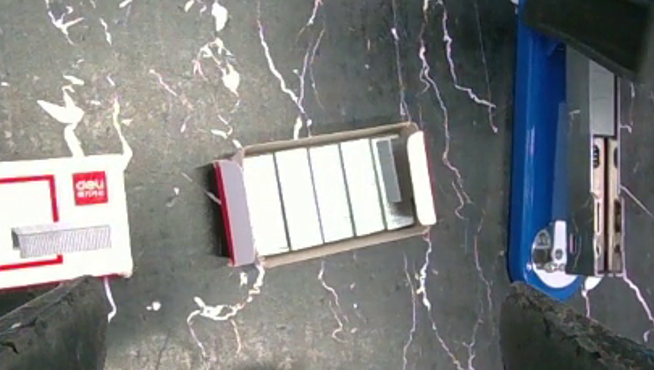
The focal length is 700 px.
hey which is further back, pixel 112,110 or pixel 473,228
=> Pixel 473,228.
hey which is further back, pixel 293,165 or pixel 33,167
=> Pixel 293,165.
Please give distance of pixel 112,110 from pixel 473,228. (in meters)
=> 0.149 m.
